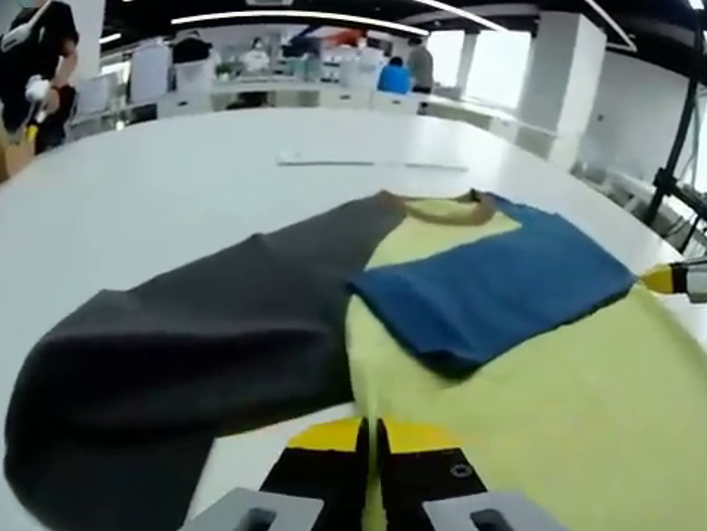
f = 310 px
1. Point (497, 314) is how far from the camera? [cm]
Its depth is about 17.3 cm.
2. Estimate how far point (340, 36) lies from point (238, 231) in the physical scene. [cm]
Looks like 653.1 cm.
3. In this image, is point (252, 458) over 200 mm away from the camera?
no
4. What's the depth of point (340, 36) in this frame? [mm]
It's roughly 4956 mm from the lens.
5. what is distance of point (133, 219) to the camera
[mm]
Somewhere near 244 mm.
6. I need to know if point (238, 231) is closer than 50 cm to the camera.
yes
